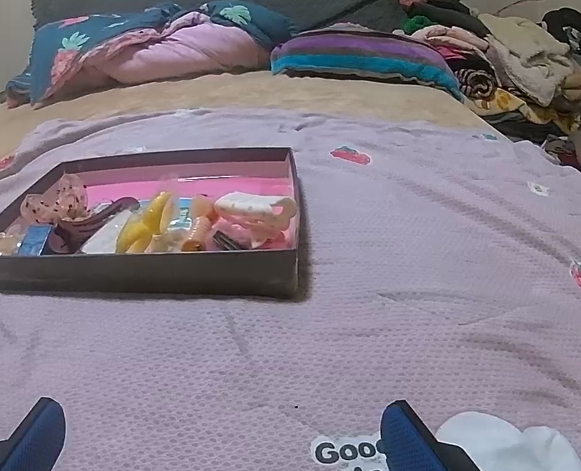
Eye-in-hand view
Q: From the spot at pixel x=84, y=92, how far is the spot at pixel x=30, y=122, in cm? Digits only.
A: 36.0
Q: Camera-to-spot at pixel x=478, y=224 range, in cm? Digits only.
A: 37.9
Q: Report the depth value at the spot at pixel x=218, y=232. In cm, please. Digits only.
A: 29.6
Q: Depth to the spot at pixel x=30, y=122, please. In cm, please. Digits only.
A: 96.1
